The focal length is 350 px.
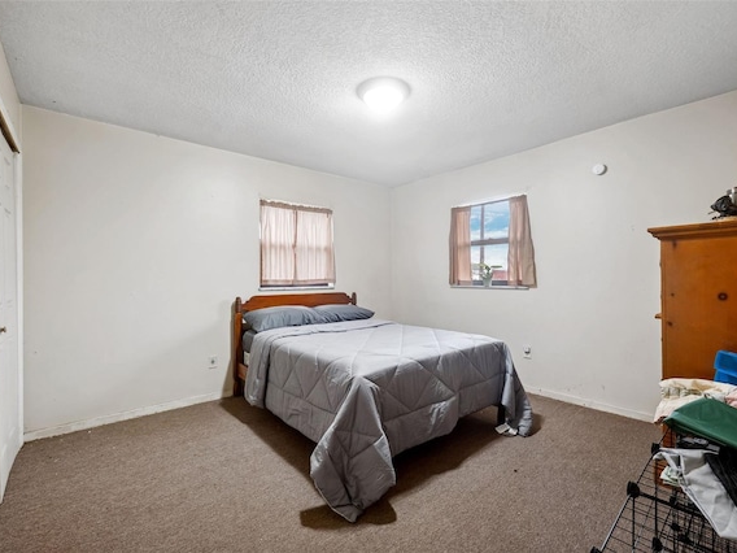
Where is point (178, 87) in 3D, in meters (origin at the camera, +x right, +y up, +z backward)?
(-1.31, 1.30, -2.47)

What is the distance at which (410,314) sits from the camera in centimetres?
487

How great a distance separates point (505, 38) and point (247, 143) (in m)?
2.47

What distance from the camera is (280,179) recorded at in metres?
4.06

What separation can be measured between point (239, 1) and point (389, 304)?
3.91 meters

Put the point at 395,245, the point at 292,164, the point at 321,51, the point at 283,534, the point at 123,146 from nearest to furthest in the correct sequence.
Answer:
the point at 283,534 < the point at 321,51 < the point at 123,146 < the point at 292,164 < the point at 395,245

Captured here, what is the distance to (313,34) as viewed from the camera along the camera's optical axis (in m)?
1.91

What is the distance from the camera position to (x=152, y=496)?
6.43ft

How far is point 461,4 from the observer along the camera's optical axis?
1685mm

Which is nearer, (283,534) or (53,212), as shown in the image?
(283,534)

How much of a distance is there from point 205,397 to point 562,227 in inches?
151

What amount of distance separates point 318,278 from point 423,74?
2.66m

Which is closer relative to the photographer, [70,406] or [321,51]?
[321,51]

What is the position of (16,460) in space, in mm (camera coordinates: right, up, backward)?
(-2293, -1197, -2368)

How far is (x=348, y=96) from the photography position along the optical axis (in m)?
2.55

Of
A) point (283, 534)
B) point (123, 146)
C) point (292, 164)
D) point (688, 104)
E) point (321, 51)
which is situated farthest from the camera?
point (292, 164)

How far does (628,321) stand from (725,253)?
47.0 inches

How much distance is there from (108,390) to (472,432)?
2.98 m

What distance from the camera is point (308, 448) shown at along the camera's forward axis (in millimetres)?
2479

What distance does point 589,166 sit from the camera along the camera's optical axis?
3.16m

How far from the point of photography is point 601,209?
3099mm

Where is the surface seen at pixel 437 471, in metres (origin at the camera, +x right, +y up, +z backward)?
(0.42, -1.18, -2.13)
